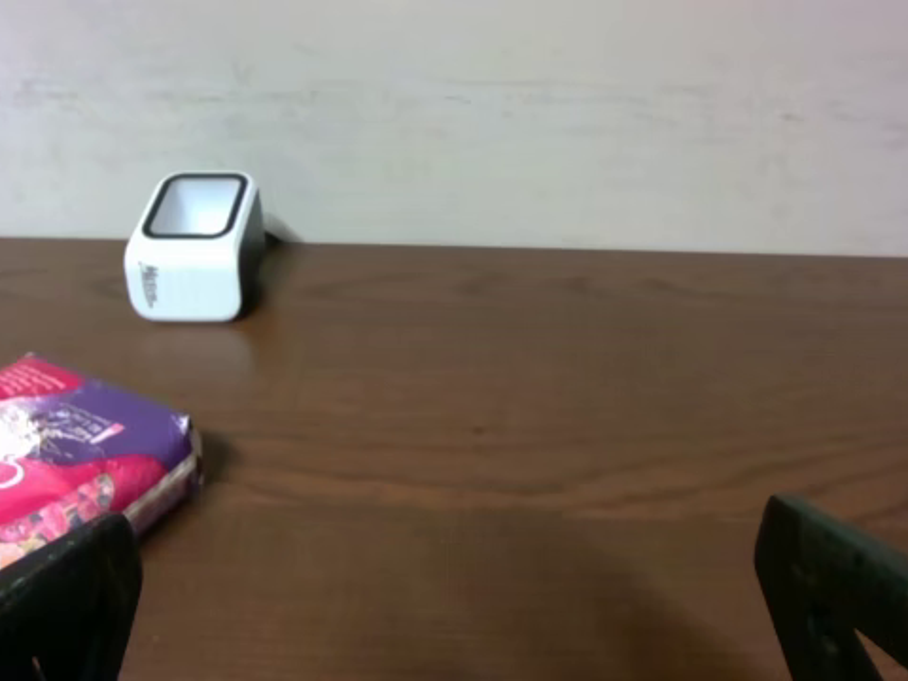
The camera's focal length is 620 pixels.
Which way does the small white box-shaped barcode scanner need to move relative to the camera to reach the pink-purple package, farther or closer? closer
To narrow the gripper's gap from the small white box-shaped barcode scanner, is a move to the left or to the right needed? left
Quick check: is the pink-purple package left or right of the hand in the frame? left
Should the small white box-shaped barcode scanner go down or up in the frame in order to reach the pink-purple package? down
